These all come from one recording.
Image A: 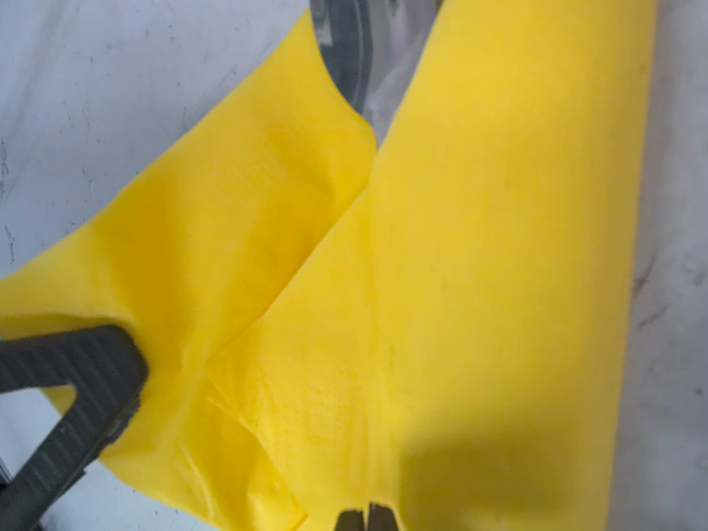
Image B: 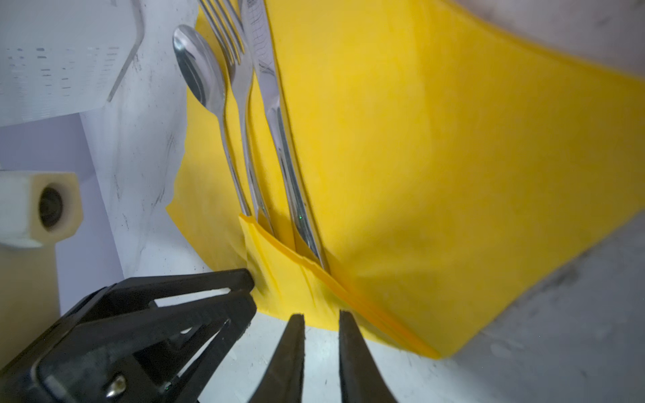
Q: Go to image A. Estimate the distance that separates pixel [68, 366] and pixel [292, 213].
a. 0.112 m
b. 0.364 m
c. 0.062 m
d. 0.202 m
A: c. 0.062 m
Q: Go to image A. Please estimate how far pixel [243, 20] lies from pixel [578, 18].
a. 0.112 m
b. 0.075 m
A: a. 0.112 m
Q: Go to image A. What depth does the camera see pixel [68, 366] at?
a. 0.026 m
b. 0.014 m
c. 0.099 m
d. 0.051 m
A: c. 0.099 m
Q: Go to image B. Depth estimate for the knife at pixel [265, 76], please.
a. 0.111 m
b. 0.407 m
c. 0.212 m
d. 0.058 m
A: a. 0.111 m
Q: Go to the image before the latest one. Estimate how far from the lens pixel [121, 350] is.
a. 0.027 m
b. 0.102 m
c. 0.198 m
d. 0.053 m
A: b. 0.102 m
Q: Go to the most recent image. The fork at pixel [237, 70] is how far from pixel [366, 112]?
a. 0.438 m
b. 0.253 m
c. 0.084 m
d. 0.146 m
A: c. 0.084 m
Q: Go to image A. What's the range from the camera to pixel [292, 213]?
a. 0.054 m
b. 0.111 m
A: b. 0.111 m
